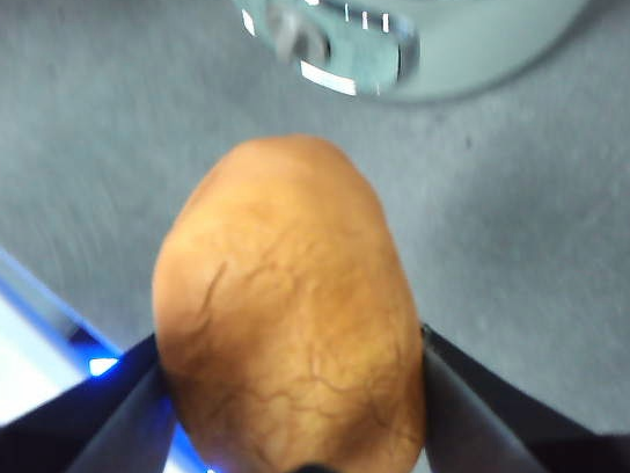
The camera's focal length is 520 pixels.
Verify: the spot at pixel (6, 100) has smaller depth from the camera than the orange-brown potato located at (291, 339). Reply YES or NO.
NO
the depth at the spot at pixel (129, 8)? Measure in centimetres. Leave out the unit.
37.7
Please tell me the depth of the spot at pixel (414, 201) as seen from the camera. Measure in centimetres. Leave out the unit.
35.4
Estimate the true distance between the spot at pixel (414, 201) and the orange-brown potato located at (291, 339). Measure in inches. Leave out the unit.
10.9
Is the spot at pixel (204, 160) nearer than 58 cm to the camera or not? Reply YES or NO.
YES
